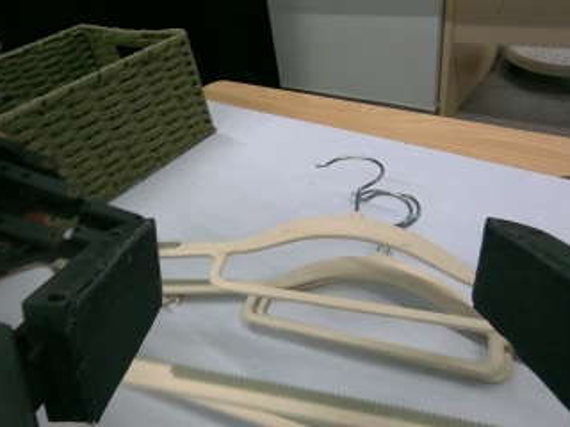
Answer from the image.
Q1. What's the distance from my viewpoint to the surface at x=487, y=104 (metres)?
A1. I'd estimate 1.575 metres.

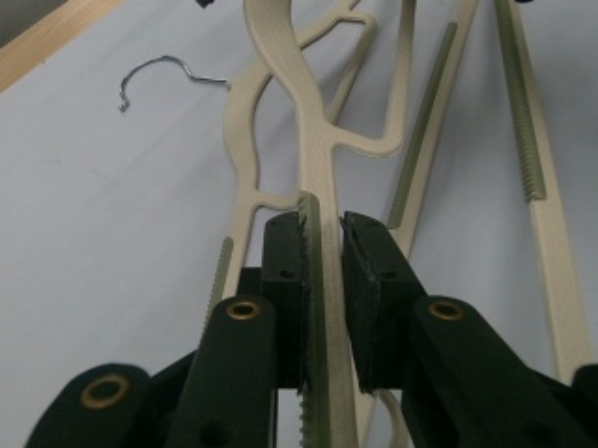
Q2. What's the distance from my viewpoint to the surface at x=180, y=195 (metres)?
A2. I'd estimate 0.219 metres.

